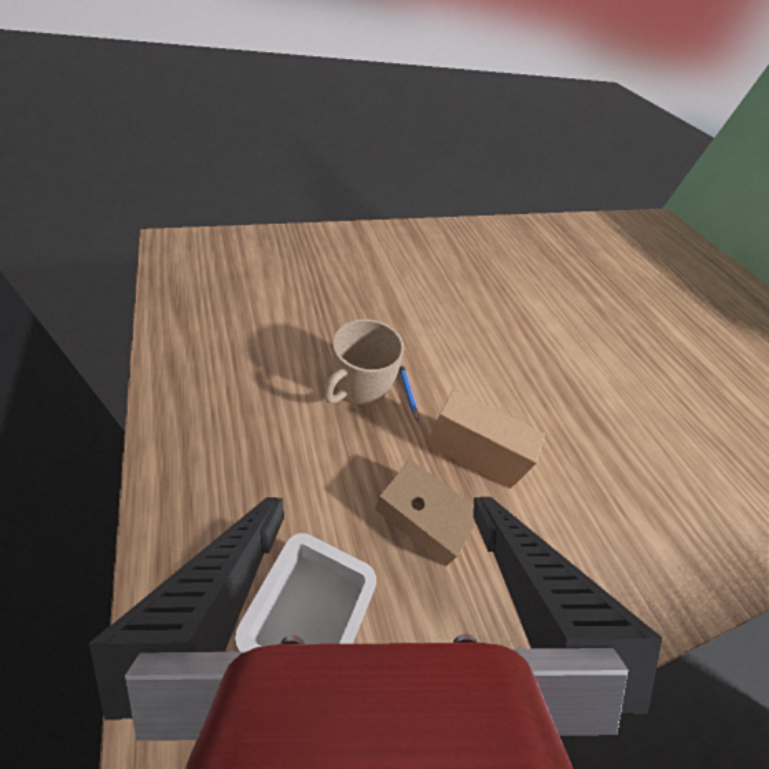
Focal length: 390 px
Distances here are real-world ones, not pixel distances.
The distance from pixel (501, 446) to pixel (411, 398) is 13.4cm.
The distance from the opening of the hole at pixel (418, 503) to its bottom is 1.3cm.
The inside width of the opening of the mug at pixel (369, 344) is 7.5cm.
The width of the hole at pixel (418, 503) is 1.4cm.
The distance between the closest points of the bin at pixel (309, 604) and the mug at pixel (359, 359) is 15.1cm.
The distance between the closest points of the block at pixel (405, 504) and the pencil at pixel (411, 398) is 7.0cm.
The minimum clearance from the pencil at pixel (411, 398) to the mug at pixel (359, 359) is 1.6cm.
